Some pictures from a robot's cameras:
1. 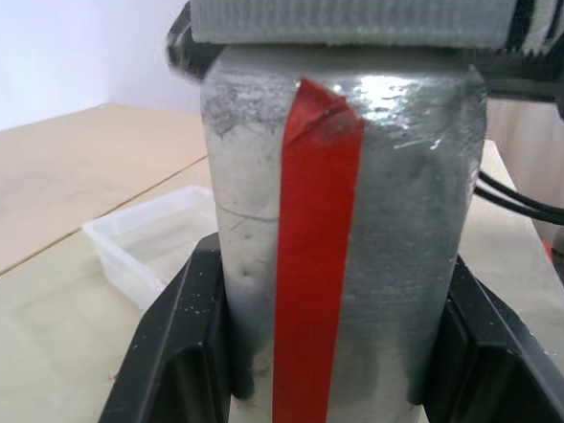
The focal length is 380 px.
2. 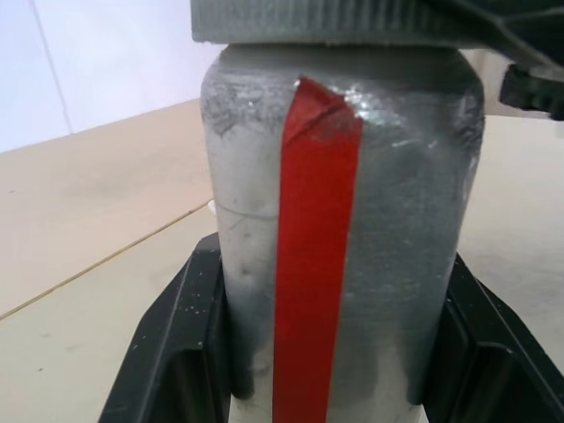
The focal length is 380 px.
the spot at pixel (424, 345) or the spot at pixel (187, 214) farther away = spot at pixel (187, 214)
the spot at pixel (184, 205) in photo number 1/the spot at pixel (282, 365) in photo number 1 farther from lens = spot at pixel (184, 205) in photo number 1
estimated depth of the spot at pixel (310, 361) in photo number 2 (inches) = 2.4
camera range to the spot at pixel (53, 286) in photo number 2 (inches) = 9.9
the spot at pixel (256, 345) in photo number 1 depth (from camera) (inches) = 2.6
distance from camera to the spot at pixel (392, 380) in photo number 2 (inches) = 2.6
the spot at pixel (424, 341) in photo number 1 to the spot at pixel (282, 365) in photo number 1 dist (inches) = 1.0
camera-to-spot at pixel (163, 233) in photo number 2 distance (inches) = 12.1
